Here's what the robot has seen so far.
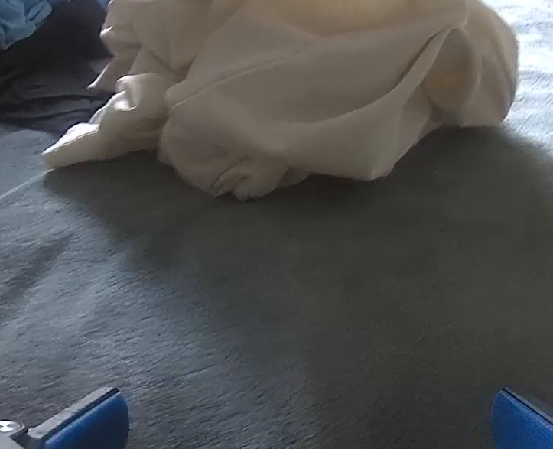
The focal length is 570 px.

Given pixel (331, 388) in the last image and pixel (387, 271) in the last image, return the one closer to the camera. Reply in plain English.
Should be pixel (331, 388) in the last image.
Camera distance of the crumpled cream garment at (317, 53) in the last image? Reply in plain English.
Its depth is about 25.7 centimetres.
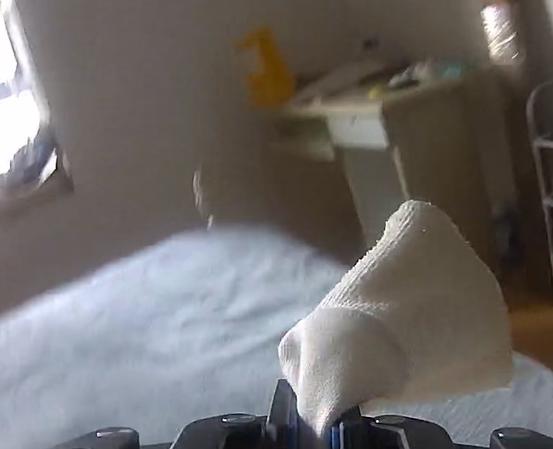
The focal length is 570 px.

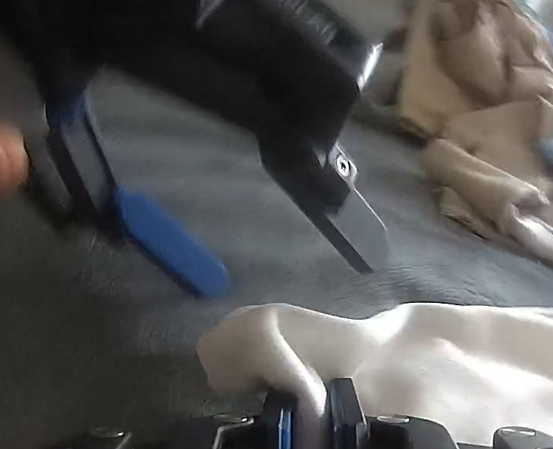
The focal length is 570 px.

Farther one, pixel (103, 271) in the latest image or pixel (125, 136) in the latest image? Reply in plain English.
Pixel (125, 136) in the latest image is further.
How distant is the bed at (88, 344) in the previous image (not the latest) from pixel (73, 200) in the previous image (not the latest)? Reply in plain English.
About 105.0 centimetres, straight-line.
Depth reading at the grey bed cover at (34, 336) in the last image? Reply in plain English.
About 19.3 centimetres from the camera.
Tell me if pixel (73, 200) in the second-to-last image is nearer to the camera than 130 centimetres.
No
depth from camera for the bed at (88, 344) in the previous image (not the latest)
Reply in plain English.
About 100.9 centimetres from the camera.
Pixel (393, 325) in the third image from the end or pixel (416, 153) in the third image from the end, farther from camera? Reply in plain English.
Pixel (416, 153) in the third image from the end is the more distant one.
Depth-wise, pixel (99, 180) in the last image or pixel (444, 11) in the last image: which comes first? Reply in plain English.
Pixel (99, 180) in the last image sits closer.
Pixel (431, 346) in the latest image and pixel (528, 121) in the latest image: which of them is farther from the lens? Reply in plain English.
pixel (528, 121) in the latest image
